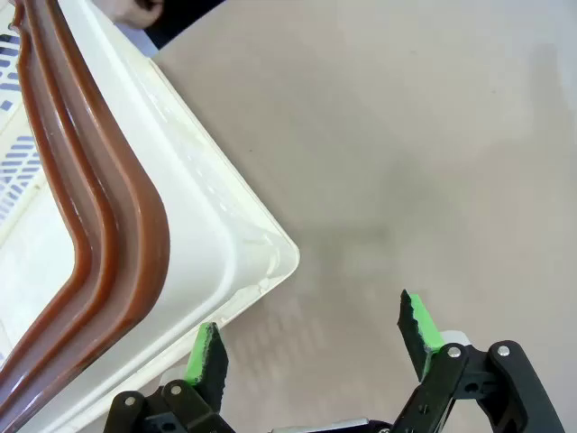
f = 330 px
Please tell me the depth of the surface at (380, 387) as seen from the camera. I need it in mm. 227 millimetres
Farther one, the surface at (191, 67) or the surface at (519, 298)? the surface at (191, 67)
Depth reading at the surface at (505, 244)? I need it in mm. 223 millimetres
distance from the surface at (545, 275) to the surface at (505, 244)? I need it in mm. 52 millimetres
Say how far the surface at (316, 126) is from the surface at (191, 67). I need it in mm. 138 millimetres
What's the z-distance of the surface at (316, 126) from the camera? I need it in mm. 256 millimetres
